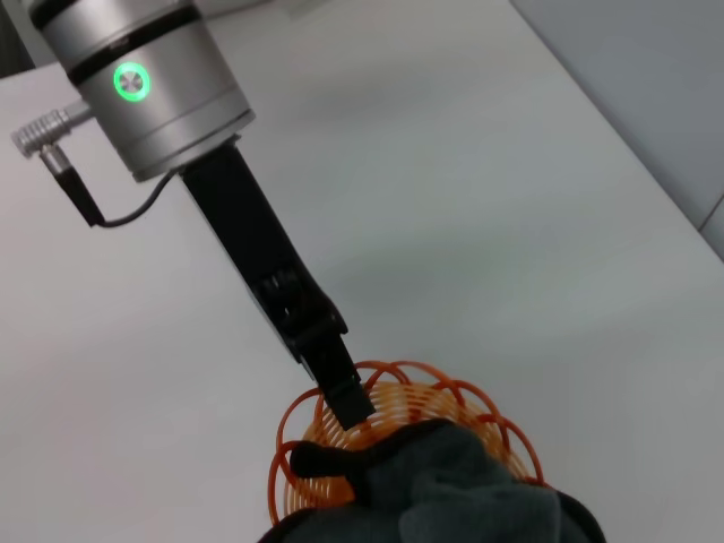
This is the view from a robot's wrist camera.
the spot at (x=41, y=27) camera distance ... 22.5 centimetres.
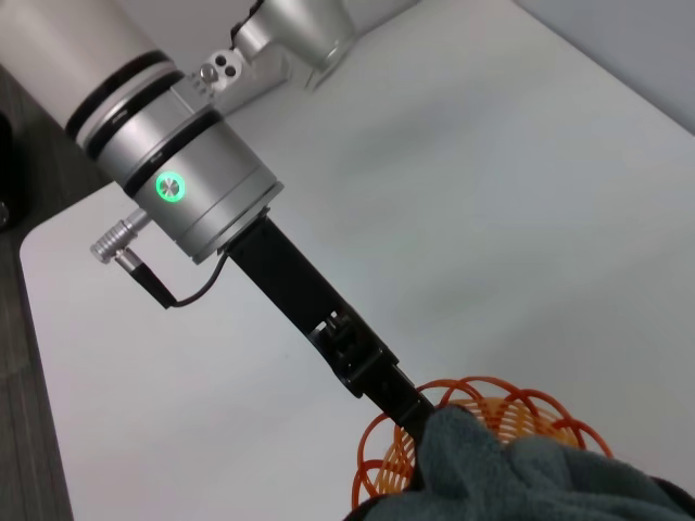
the spot at (x=528, y=346) camera distance ... 43.1 centimetres.
